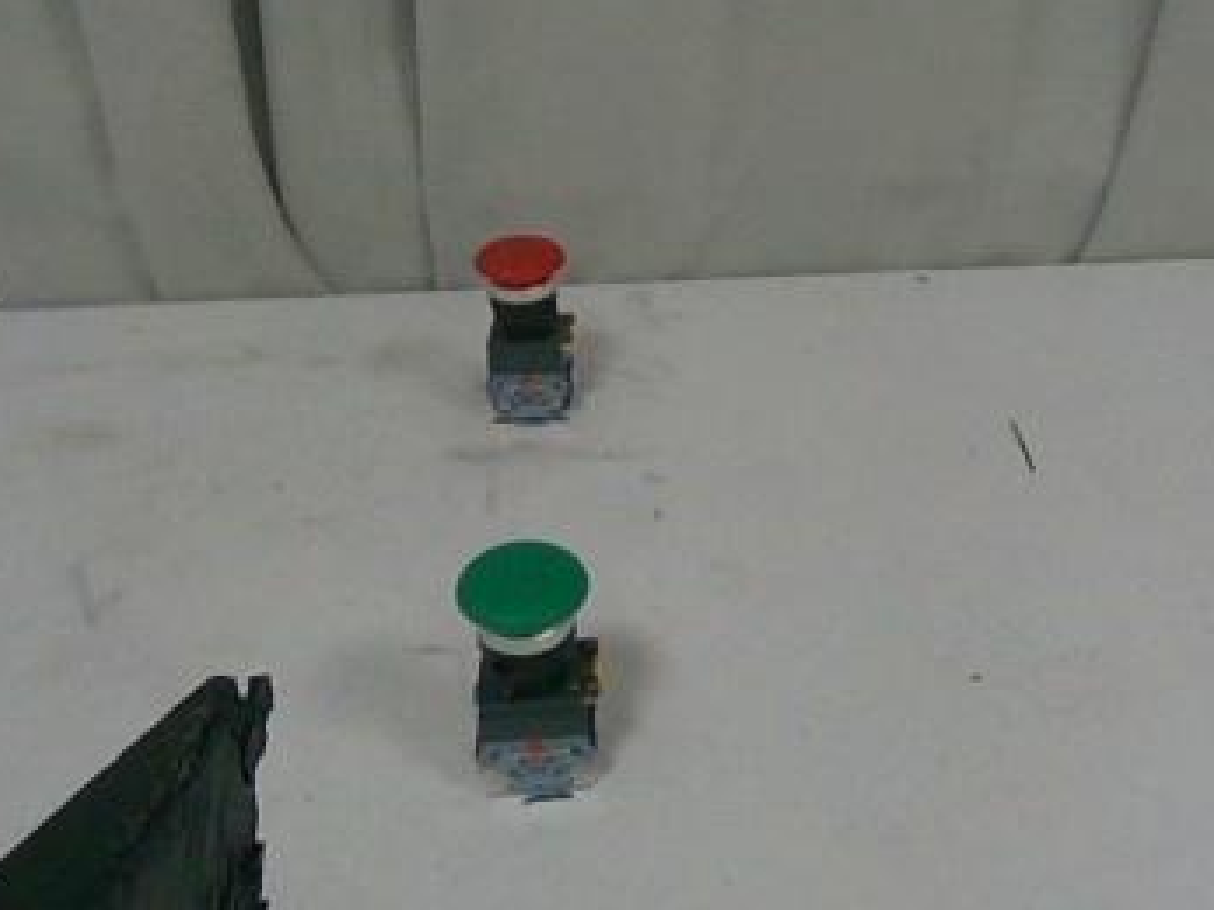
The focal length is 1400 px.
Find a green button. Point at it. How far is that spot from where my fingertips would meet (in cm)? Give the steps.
Where the fingertips would meet: at (765, 683), depth ≈ 10.0 cm
Green button: at (519, 589), depth ≈ 39.5 cm
Ahead = object depth - fingertip depth = 39.5 - 10.0 = 29.5 cm
Right of the fingertips ≈ -4.7 cm
Down from the fingertips ≈ 3.9 cm
Distance = sqrt(ahead^2 + right^2 + down^2) = sqrt(29.5^2 + (-4.7)^2 + 3.9^2) = 30.1 cm
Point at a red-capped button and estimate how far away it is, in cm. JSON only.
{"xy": [519, 264], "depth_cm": 57.5}
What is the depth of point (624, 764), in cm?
43.5
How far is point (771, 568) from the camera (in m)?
0.518
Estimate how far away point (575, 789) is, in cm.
42.5
